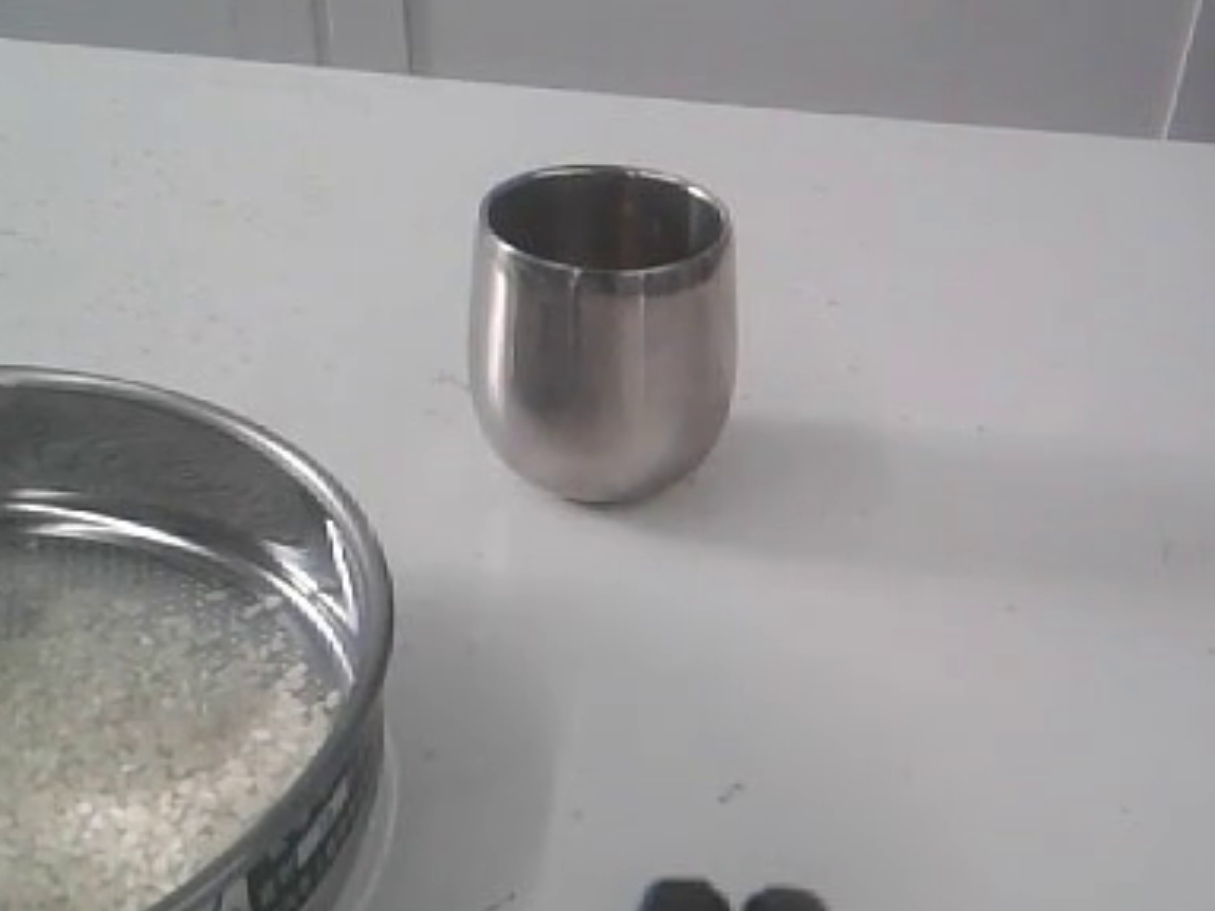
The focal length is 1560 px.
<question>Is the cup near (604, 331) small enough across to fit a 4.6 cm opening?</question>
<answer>no</answer>
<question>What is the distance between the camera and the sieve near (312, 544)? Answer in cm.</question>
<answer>37.4 cm</answer>
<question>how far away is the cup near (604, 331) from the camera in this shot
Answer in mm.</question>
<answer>399 mm</answer>
